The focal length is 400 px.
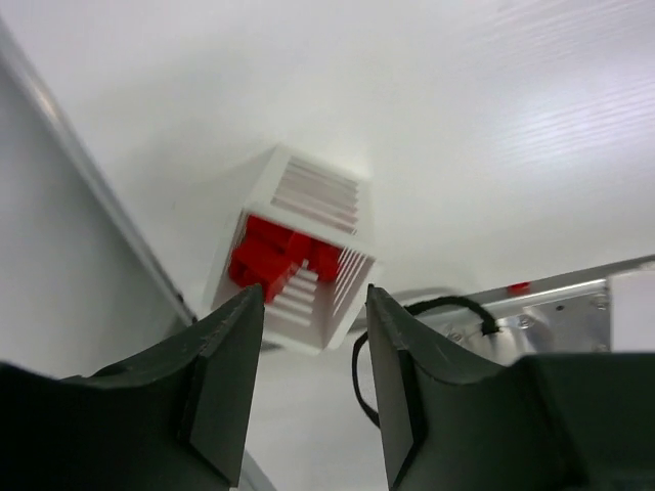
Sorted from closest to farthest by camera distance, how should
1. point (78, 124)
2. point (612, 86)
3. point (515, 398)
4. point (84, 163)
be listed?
point (515, 398)
point (612, 86)
point (78, 124)
point (84, 163)

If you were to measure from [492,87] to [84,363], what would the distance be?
411mm

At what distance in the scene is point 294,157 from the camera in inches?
11.08

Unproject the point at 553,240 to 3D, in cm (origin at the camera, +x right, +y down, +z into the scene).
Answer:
(17.5, -0.4, 31.4)

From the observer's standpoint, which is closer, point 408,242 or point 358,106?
point 358,106

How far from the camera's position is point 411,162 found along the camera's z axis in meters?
0.29

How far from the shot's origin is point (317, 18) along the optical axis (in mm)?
246

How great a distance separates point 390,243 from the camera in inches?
12.83

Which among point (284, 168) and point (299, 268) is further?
point (299, 268)

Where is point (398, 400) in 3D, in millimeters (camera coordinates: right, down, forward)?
(14, 32, 83)

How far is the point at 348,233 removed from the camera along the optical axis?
225 millimetres

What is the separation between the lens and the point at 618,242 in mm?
310

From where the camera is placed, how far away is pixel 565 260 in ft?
1.06

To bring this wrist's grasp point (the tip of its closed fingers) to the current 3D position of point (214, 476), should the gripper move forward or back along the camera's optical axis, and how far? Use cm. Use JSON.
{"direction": "back", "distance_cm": 5.8}

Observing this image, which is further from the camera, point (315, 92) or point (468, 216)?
point (468, 216)

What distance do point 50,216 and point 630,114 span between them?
455 millimetres

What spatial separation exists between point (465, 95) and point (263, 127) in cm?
13.8

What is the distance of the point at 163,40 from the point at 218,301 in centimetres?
17.3

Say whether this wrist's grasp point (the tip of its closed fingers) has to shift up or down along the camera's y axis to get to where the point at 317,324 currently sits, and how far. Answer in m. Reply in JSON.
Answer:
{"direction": "down", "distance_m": 0.033}

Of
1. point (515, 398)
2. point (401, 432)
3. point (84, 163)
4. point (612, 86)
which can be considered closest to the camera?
point (515, 398)

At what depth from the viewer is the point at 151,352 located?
8.7 centimetres

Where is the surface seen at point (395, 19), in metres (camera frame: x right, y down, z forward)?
(0.039, -0.138, 0.243)

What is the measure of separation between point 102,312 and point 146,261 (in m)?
0.09

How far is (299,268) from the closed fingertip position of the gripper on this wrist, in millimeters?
148

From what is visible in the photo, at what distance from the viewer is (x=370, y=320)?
5.26 inches

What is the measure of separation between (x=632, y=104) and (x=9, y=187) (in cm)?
45.7

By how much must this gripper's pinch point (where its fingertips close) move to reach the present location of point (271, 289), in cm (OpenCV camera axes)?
(-3.0, 0.9, 9.7)
